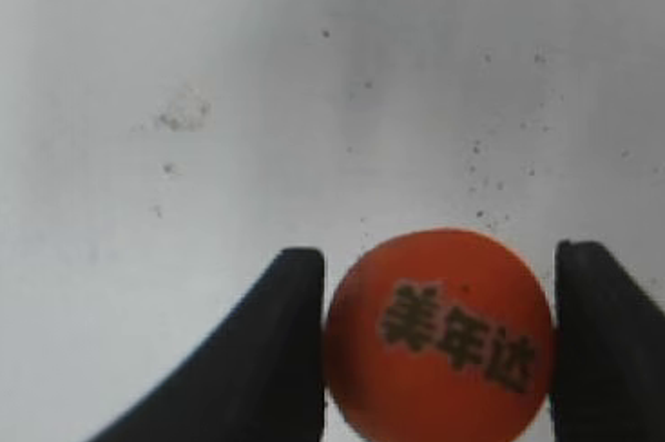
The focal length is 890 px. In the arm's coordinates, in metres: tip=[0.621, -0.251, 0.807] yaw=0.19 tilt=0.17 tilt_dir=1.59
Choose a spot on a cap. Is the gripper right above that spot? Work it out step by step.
Cap: at (439, 345)
Spot straight below the gripper: (444, 319)
Gap right in the picture ≈ -0.001 m
Gap up in the picture ≈ 0.005 m (measured in the arm's xy plane; from this camera angle, the point appears below the landing spot)
Picture right, in the arm's axes = (cos(yaw), sin(yaw)) = (cos(0.19), sin(0.19)) = (0.982, 0.189)
Picture up, in the arm's axes = (-sin(yaw), cos(yaw)) = (-0.189, 0.982)
Move = gap right · picture right + gap up · picture up = -0.001 · (0.982, 0.189) + 0.005 · (-0.189, 0.982) = (-0.002, 0.005) m
Goal = tip + move = (0.621, -0.251) + (-0.002, 0.005) = (0.619, -0.246) m
Distance to move = √((-0.002)² + 0.005²) = 0.005 m
Lined up (within 0.02 m)? 0.005 < 0.02, so yes
